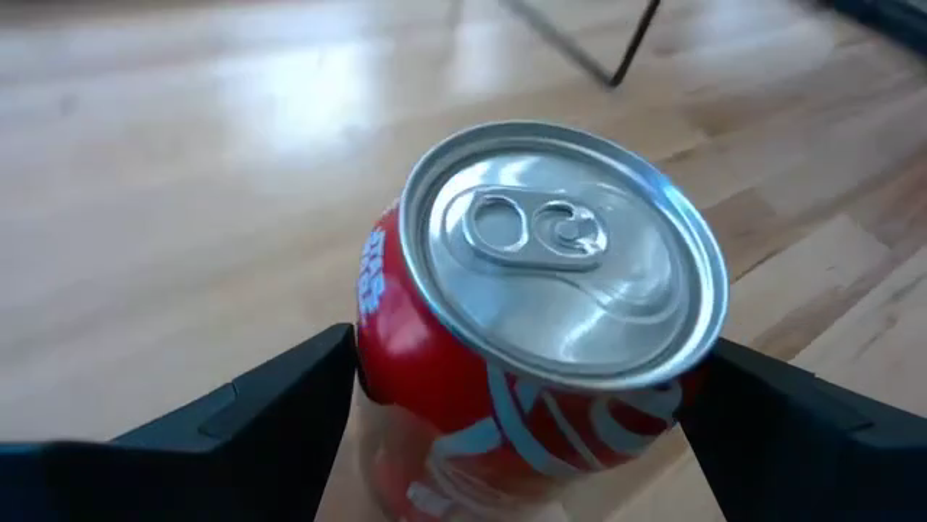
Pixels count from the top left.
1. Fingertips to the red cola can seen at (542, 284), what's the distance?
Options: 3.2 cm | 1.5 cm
3.2 cm
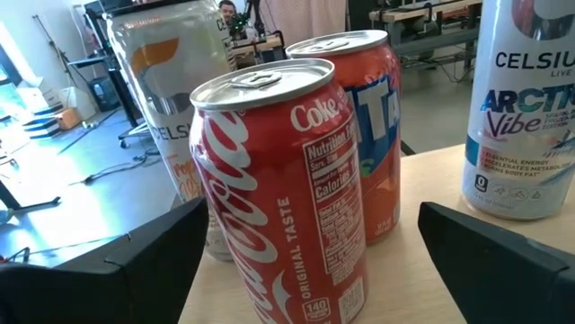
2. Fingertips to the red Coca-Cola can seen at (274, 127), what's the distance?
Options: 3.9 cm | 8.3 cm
3.9 cm
